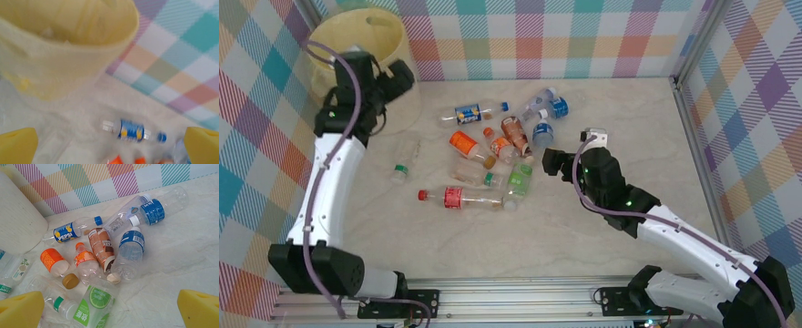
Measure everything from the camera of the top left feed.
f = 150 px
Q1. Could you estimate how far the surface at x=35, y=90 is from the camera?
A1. 27.8 cm

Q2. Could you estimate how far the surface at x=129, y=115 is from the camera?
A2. 51.5 cm

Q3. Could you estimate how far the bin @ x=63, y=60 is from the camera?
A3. 19.3 cm

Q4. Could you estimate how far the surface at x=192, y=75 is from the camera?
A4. 47.7 cm

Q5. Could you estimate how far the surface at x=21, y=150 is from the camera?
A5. 7.9 cm

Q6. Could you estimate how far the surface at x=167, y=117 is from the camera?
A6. 57.6 cm

